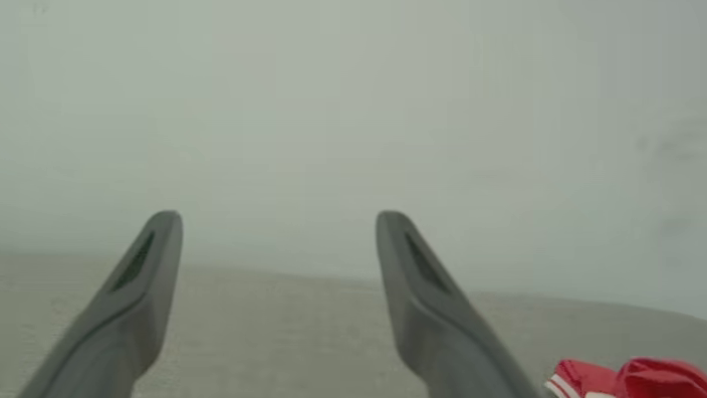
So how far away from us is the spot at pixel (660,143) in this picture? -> 0.582 m
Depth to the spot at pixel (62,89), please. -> 0.575 m
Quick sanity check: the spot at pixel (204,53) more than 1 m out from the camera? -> Nope
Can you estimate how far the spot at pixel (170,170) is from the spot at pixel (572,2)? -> 0.491 m
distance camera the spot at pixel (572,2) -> 0.536 m
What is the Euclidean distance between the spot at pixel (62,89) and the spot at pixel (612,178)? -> 0.666 m
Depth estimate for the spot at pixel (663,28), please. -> 0.543 m
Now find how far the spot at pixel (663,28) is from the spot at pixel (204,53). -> 0.486 m
